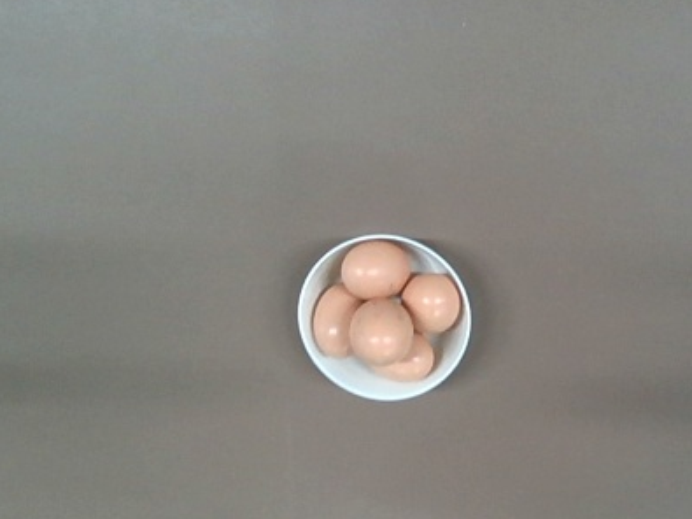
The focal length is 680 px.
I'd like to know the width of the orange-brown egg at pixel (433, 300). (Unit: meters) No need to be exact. 0.03 m
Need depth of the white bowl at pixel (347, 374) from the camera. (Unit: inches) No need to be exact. 20 in
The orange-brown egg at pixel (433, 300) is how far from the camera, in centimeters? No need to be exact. 46 cm
